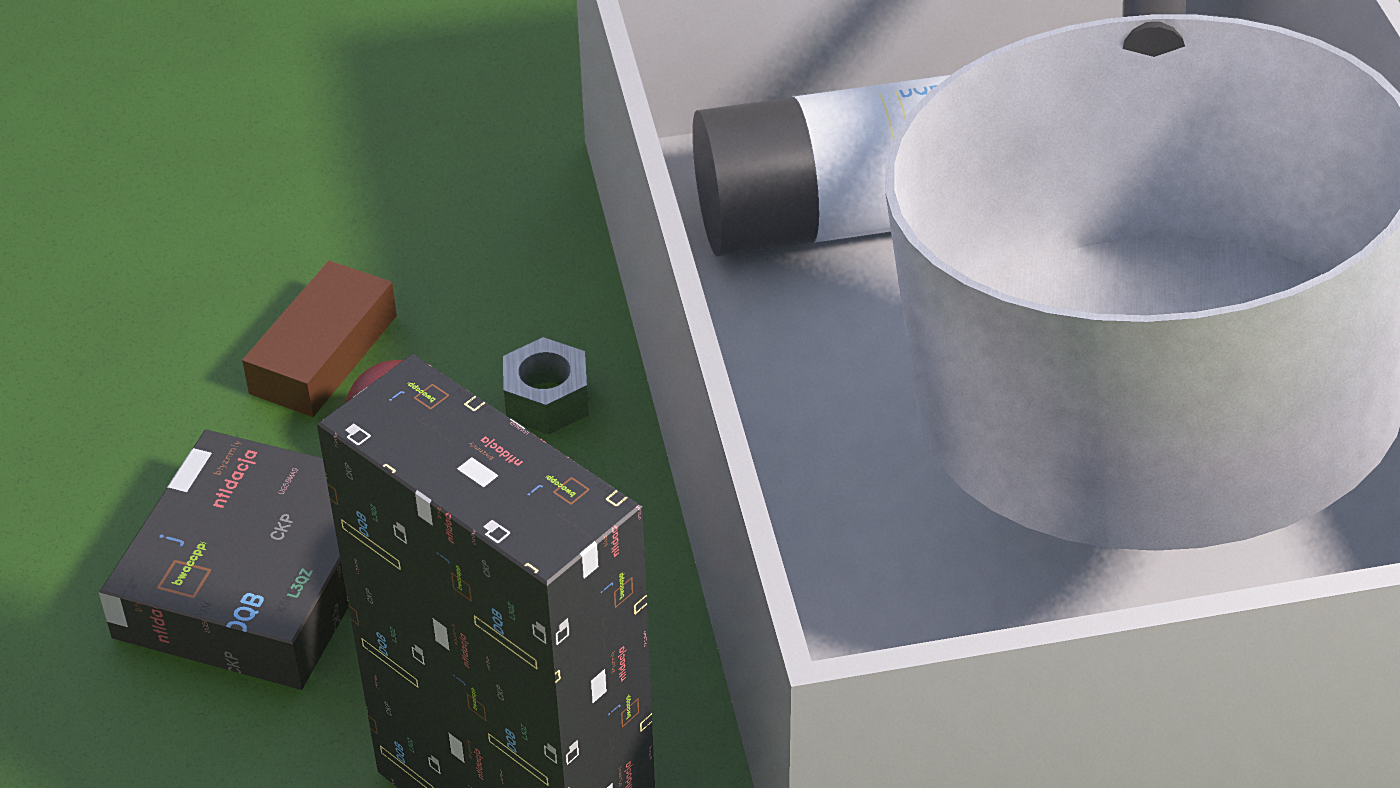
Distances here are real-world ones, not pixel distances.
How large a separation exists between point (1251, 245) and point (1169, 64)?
78mm

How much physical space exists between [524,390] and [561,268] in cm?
8.9

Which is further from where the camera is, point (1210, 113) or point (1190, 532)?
point (1210, 113)

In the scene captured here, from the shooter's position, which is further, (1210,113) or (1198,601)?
(1210,113)

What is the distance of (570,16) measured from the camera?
1174 millimetres

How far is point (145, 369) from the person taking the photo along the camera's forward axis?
101.7 cm

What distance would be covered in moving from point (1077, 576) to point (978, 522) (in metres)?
0.043

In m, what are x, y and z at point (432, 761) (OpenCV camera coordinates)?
(-0.088, 0.121, 0.838)

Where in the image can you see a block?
(320, 338)

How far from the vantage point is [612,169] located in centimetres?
102.0

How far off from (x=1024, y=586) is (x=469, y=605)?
25.7cm

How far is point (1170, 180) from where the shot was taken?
3.004ft

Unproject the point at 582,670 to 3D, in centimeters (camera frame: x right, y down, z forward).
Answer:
(-3.4, 8.1, 74.9)

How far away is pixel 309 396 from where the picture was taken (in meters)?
0.989

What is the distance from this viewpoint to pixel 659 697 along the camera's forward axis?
899 mm

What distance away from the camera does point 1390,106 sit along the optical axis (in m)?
0.825

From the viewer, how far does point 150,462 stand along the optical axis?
982 millimetres

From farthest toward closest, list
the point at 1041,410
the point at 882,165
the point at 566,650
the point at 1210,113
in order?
the point at 882,165
the point at 1210,113
the point at 1041,410
the point at 566,650
